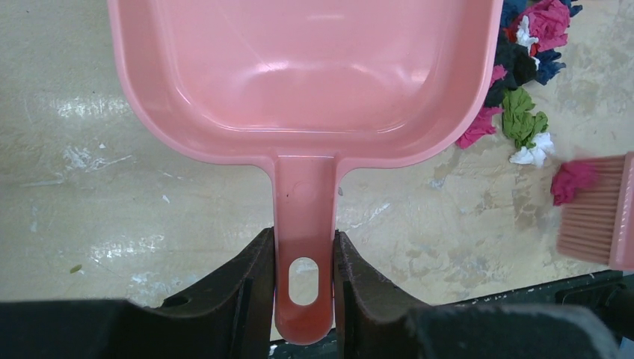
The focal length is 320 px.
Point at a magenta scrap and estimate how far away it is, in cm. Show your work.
Location: (571, 180)
Opposite edges: (560, 166), (579, 191)
Size in pixels = √((579 - 560)² + (191 - 166)²) = 31 px
True size ≈ 3.5 cm
Depth = focal length · true size / size in pixels = 320 · 3.5 / 31 = 36.1 cm
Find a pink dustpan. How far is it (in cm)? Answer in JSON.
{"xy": [306, 75], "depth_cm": 13.9}
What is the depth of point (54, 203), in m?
0.232
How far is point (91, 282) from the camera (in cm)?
24.7
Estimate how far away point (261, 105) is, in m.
0.141
